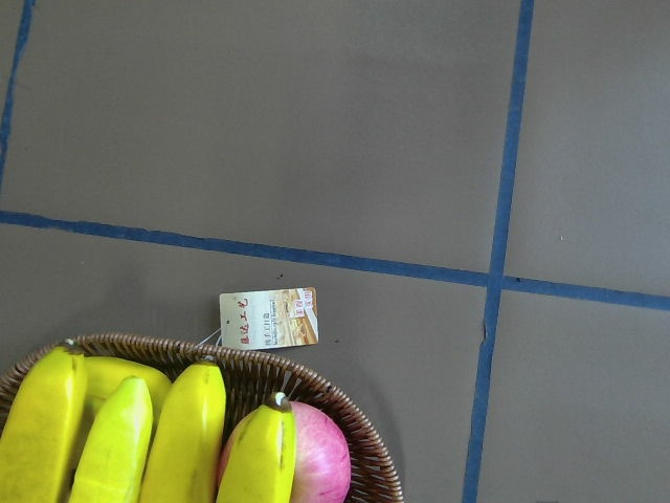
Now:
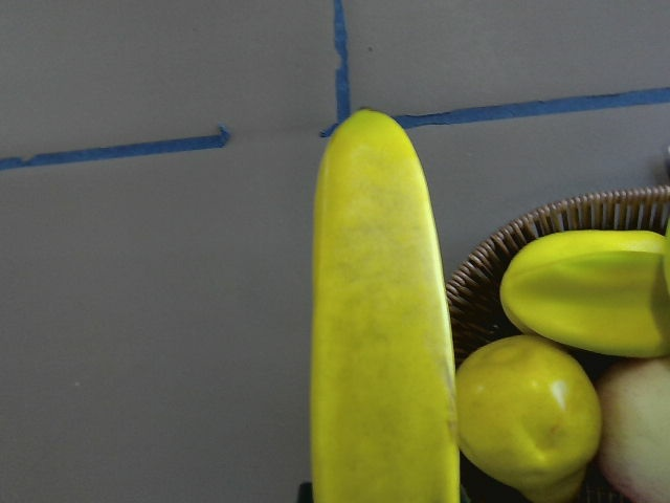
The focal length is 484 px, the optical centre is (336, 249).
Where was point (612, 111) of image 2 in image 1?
[196, 252]
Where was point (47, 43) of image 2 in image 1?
out of view
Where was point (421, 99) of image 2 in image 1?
[56, 204]
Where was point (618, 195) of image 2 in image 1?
[131, 339]
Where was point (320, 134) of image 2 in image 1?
out of view
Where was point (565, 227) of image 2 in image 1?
[100, 353]
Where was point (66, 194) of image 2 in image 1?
out of view
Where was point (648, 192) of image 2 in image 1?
[152, 342]
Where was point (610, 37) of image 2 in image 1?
[211, 187]
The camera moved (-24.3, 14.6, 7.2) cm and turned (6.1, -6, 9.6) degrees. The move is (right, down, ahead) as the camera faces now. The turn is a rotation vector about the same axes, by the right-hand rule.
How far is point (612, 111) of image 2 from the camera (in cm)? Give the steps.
In image 1: (196, 252)
Lens distortion: small
Corrected for the turn = (196, 252) rotated by (-6.1, 6, -9.6) degrees = (255, 322)
Disparity in x = 255 - 612 = -357 px
Pixels from centre = 255 - 336 = -81 px
Depth = (focal length * move right - pixels from centre * move ahead) / disparity = (484 * (-24.3) - (-81) * 7.2) / (-357) = (-11761.2 - (-583.2)) / (-357) = -11178 / (-357) = 31.3 cm
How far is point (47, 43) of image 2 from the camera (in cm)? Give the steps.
In image 1: out of view, so can't triangulate
Depth ~ 41.3 cm
